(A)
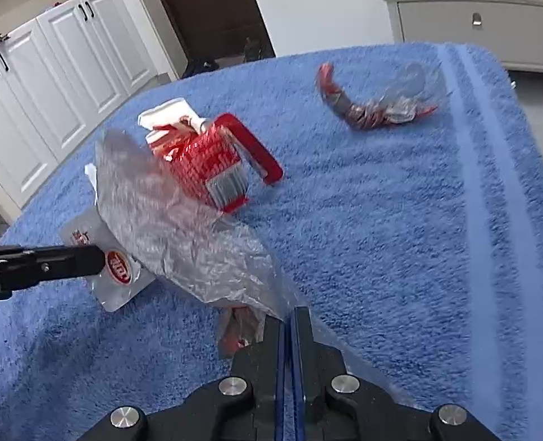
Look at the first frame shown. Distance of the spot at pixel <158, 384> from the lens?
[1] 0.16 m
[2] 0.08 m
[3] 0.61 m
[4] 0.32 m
1
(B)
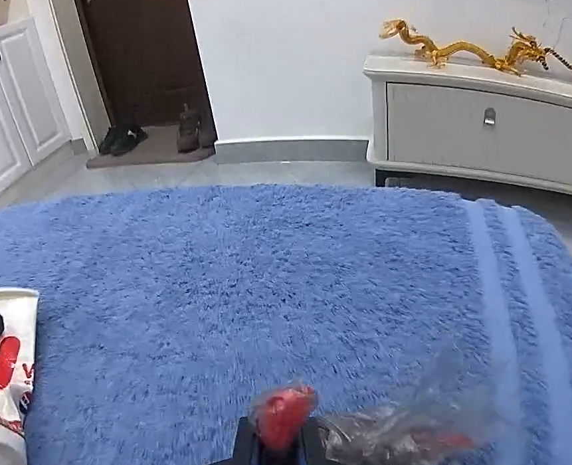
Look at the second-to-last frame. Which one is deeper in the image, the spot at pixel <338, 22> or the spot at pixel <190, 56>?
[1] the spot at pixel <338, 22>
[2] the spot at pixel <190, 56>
2
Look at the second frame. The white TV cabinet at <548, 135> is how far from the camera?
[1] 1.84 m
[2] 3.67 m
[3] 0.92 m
3
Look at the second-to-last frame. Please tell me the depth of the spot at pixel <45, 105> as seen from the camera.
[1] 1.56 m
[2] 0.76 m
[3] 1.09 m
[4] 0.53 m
1
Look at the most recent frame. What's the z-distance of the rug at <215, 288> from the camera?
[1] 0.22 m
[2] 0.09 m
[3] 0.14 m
1
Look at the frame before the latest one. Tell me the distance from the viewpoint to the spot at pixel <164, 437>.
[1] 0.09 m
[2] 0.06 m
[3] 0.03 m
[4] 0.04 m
2
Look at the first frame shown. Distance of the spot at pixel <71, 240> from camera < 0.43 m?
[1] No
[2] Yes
2
